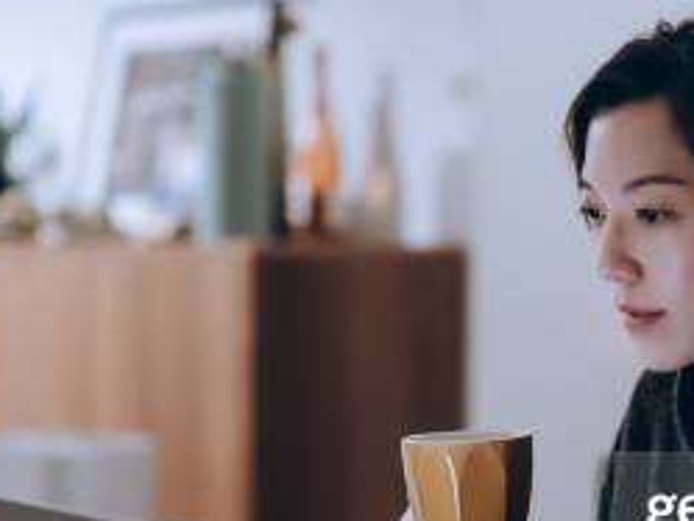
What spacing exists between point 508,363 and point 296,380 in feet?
1.12

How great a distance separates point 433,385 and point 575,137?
77.2 inches

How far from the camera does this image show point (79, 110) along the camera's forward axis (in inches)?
165

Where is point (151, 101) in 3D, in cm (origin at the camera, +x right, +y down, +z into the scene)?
(-39, -32, 387)

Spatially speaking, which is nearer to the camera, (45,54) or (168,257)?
(168,257)

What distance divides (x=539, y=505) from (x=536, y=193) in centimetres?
49

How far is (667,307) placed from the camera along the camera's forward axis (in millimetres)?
1129

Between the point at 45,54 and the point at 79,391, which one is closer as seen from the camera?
the point at 79,391

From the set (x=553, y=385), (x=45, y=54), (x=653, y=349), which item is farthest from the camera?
(x=45, y=54)

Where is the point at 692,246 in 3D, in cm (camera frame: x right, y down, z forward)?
(21, -1, 112)

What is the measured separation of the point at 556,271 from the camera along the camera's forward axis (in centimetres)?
297

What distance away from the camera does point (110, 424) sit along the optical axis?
331cm

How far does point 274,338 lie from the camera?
3.06 metres

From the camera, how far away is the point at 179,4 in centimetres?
385

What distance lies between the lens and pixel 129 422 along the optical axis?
10.7 feet

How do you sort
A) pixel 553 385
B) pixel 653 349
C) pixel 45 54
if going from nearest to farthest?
pixel 653 349, pixel 553 385, pixel 45 54

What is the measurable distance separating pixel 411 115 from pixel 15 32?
1.34 m

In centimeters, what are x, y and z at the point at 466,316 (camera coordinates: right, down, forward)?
(20, 9, 320)

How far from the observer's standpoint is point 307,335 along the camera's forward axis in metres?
3.09

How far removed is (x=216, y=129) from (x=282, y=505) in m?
0.64

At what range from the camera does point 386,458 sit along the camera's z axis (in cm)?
313

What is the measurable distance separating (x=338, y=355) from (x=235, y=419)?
0.20 meters

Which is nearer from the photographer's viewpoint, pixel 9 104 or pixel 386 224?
pixel 386 224
